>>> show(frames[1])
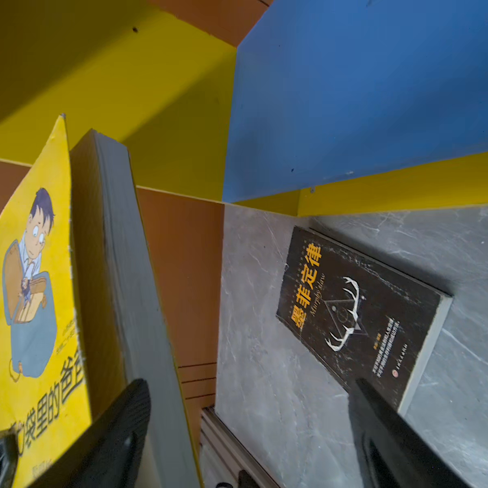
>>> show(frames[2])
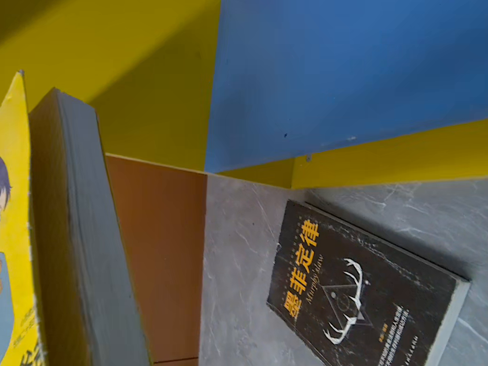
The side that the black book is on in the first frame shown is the right.
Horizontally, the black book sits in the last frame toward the right.
